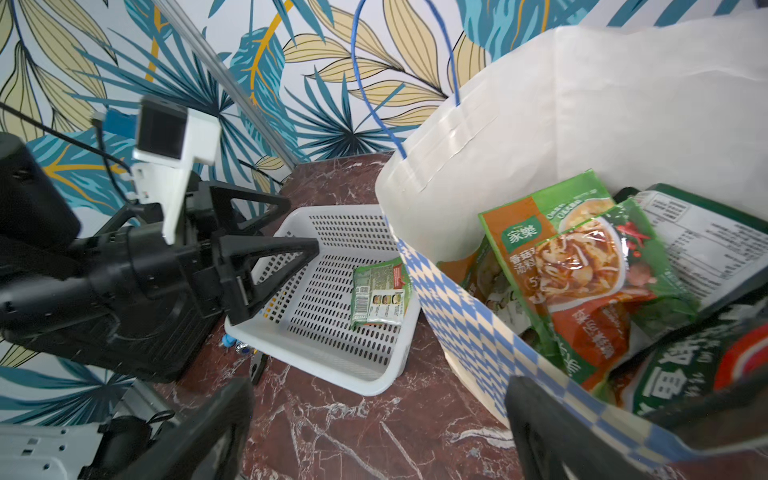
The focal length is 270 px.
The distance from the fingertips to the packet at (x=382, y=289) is 15.7 in.
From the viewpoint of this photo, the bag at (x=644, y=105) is 9.8 in away.
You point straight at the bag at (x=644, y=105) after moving 9.6 in to the right and 3.0 in up.
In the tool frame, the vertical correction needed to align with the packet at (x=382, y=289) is 8.4 in down.
